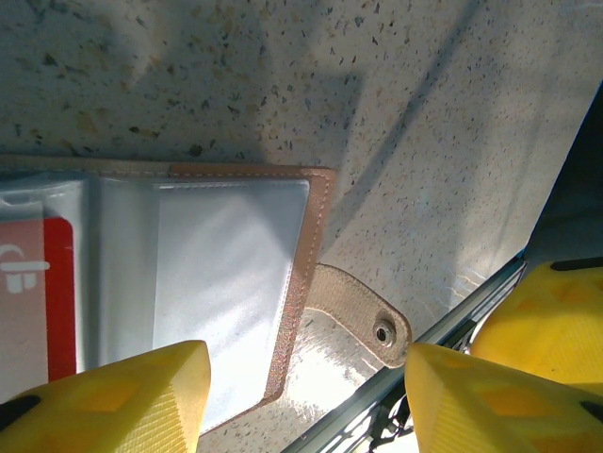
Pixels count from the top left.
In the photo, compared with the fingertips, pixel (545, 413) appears lower.
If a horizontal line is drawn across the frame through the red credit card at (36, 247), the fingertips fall below it.
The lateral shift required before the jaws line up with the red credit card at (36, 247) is 2.0 in left.
